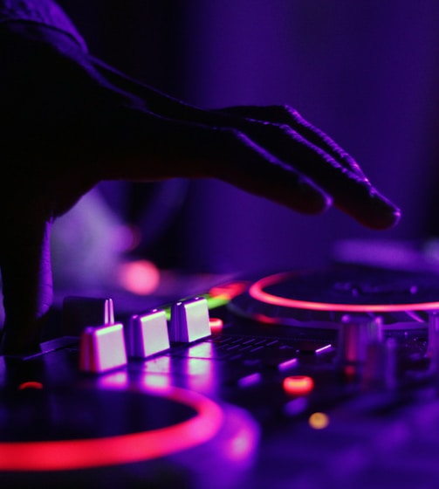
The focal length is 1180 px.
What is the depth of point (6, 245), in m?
0.449
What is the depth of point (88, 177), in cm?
46.6
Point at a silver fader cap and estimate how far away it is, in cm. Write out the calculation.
Location: (147, 334)
Opposite edges: (129, 355), (165, 313)
Size in pixels = sqrt((165 - 129)^2 + (355 - 313)^2) = 55 px
Real size ≈ 1.9 cm
Distance = focal length * real size / size in pixels = 1180 * 1.9 / 55 = 40.8 cm
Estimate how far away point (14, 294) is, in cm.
44.8
